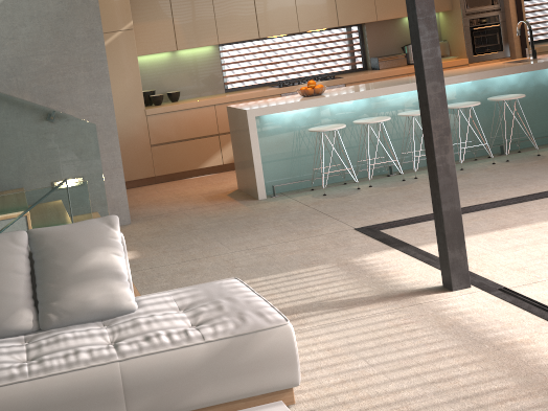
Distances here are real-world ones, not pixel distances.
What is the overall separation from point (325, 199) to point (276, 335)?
468 centimetres

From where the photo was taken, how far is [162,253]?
753 cm

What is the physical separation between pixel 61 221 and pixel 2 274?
799mm

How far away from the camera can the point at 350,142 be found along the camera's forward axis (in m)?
9.59

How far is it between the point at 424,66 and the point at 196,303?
1.95 m

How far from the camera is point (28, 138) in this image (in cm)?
717

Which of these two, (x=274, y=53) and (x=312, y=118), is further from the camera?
(x=274, y=53)

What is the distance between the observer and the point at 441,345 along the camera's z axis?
192 inches

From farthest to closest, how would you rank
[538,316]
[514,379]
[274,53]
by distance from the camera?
[274,53]
[538,316]
[514,379]

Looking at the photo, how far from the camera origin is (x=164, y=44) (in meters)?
11.0

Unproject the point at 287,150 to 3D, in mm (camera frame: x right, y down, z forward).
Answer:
(131, -561, 9396)

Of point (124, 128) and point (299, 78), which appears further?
point (299, 78)

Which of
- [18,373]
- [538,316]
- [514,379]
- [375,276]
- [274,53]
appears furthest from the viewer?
[274,53]

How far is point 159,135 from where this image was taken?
35.7 ft

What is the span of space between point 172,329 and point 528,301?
7.03ft

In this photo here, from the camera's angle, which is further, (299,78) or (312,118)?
(299,78)

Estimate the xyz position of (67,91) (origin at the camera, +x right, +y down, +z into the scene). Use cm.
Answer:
(-193, -106, 849)

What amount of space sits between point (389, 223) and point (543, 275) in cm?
186

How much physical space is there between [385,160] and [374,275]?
3661 mm

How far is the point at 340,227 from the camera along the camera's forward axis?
7.65 metres

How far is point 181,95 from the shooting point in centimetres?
1151

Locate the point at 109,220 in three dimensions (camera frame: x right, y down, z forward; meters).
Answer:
(-0.84, 0.08, 4.72)

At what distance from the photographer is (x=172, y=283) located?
661cm
